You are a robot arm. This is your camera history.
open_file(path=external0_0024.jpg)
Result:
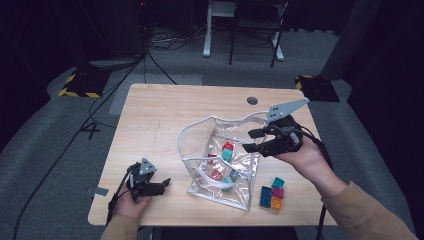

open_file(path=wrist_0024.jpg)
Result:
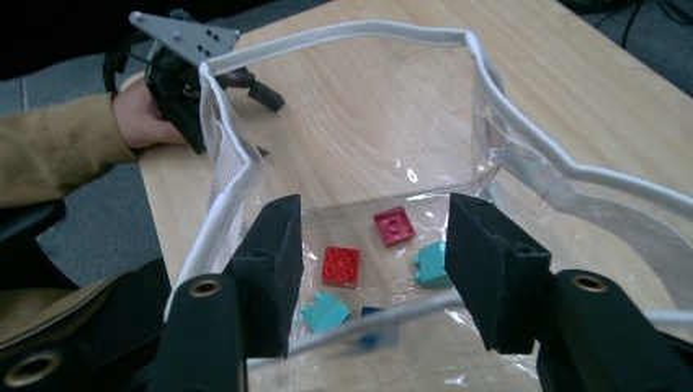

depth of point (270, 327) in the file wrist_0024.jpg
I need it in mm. The z-distance from the camera to point (270, 327) in the file wrist_0024.jpg is 74 millimetres.
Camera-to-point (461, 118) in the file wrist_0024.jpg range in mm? Point (461, 118) in the file wrist_0024.jpg appears at a camera distance of 411 millimetres.
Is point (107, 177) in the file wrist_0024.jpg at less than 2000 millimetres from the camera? yes
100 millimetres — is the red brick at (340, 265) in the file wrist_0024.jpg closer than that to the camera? no
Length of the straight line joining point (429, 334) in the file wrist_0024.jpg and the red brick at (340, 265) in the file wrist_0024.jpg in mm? The direct distance between point (429, 334) in the file wrist_0024.jpg and the red brick at (340, 265) in the file wrist_0024.jpg works out to 95 millimetres.
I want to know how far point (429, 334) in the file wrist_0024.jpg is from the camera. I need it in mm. The range from the camera to point (429, 334) in the file wrist_0024.jpg is 302 millimetres.
